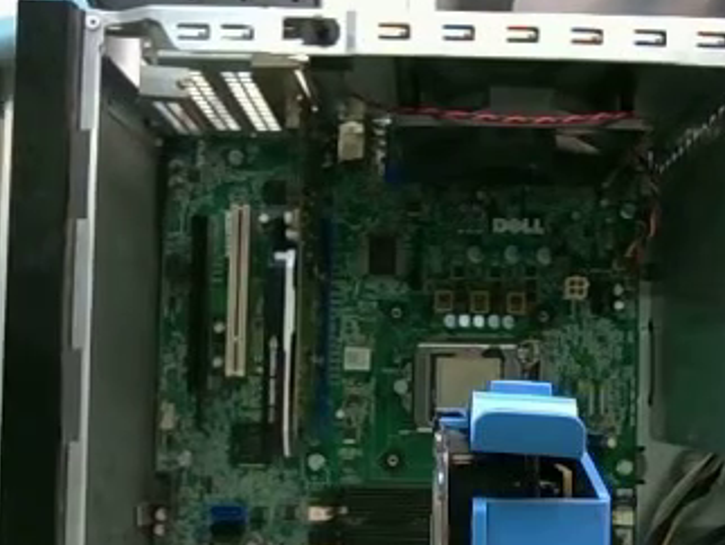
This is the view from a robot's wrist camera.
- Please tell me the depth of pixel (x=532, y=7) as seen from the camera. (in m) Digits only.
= 0.481
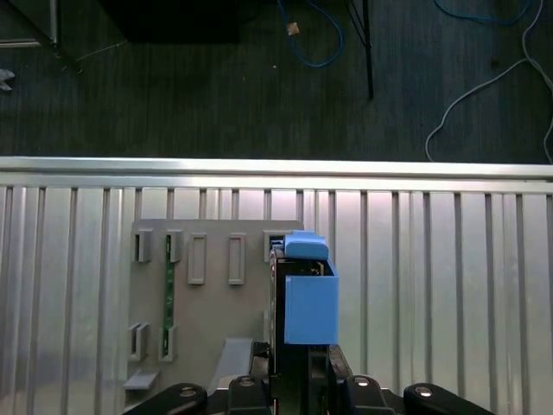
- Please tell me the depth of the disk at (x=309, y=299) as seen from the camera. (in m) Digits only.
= 0.125
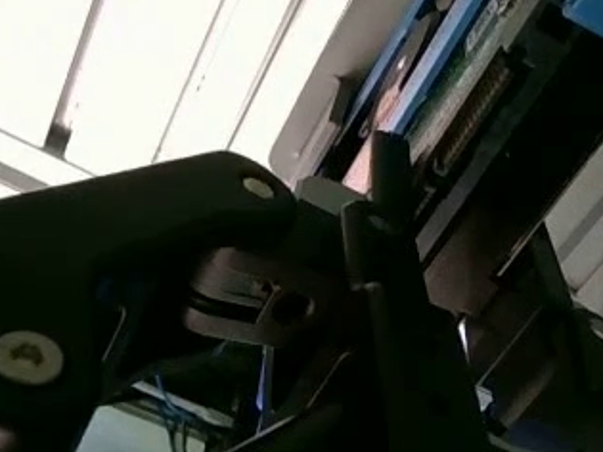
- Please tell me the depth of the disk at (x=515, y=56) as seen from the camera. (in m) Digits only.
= 0.114
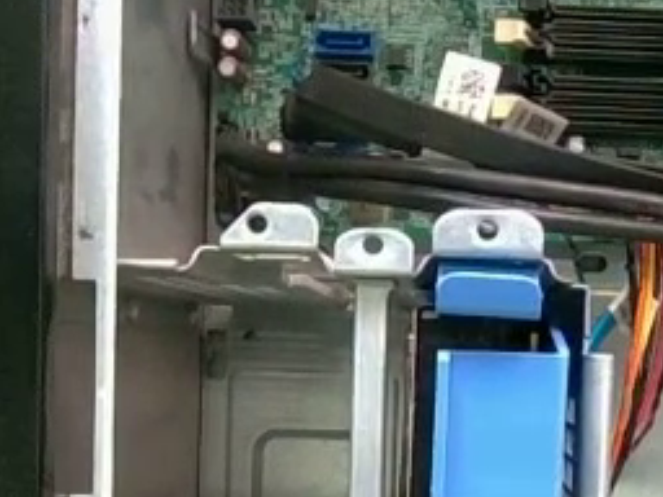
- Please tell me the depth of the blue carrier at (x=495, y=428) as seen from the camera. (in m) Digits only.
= 0.158
